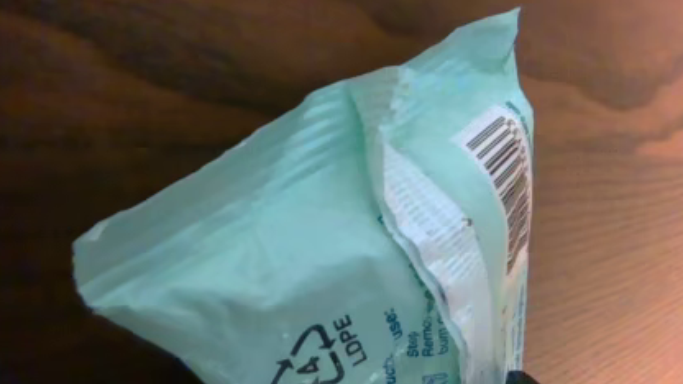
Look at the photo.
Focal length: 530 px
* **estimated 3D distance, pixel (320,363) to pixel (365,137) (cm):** 3.1
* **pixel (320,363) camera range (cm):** 6.9
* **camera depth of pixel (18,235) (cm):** 6.8
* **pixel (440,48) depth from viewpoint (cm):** 9.0
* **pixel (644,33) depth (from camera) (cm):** 16.3
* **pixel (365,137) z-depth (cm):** 7.4
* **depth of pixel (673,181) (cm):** 21.3
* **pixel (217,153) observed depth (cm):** 8.3
